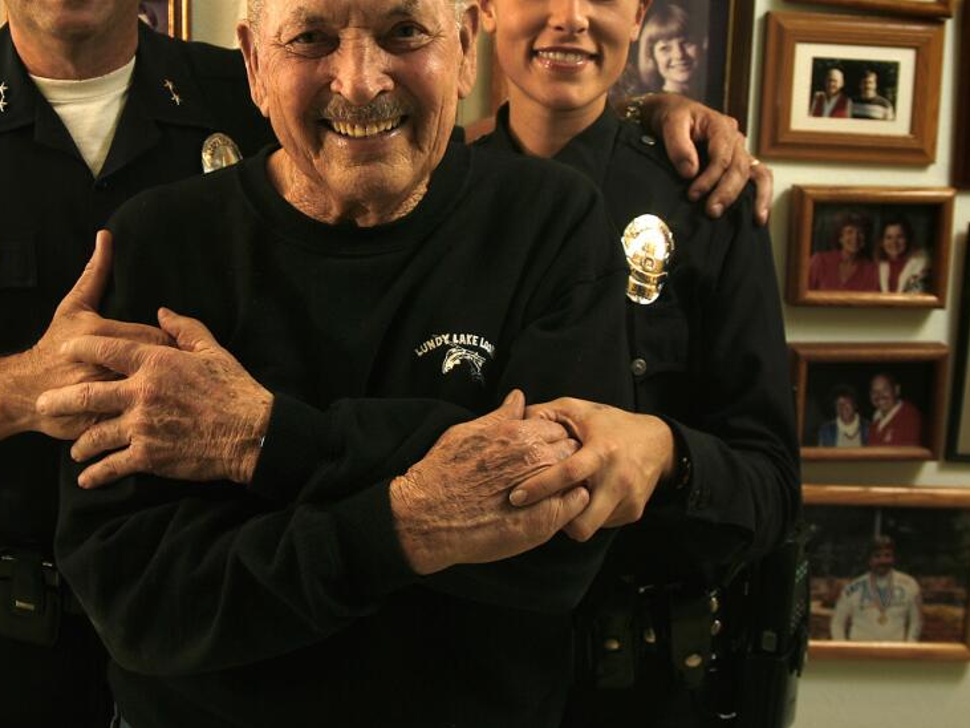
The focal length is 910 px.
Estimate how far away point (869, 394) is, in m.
2.252
